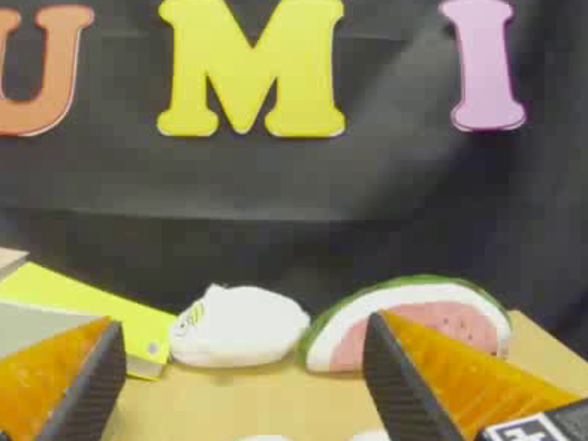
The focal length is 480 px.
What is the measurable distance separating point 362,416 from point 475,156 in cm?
53.4

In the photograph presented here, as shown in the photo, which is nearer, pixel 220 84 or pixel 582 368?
pixel 582 368

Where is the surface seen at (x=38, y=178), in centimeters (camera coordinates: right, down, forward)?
(-41.4, -6.3, 70.6)

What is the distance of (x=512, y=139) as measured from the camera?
2.544 feet

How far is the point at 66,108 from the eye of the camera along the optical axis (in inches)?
27.01

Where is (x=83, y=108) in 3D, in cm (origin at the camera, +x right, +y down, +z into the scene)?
(-33.3, -19.4, 69.1)

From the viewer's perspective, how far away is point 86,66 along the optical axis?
676 mm

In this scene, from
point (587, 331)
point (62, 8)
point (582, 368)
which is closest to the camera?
point (582, 368)

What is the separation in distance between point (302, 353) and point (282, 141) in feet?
1.235

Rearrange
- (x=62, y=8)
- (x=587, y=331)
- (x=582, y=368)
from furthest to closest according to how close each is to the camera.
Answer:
1. (x=587, y=331)
2. (x=62, y=8)
3. (x=582, y=368)

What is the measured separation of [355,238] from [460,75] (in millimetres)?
354

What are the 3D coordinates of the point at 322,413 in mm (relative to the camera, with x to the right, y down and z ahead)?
(32, 224, 445)

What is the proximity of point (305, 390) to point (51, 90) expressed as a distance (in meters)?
0.627

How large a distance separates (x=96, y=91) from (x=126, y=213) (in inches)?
8.94

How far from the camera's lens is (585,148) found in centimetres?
78.9

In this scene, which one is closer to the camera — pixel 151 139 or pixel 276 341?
pixel 276 341

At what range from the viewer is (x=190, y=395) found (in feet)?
1.543

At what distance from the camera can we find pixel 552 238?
2.724ft

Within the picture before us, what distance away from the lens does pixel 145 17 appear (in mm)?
669

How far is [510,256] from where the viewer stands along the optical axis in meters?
0.831

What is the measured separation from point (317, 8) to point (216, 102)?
0.783ft

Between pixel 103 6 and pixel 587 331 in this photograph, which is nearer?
pixel 103 6

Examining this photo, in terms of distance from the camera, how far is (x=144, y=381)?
1.594 feet
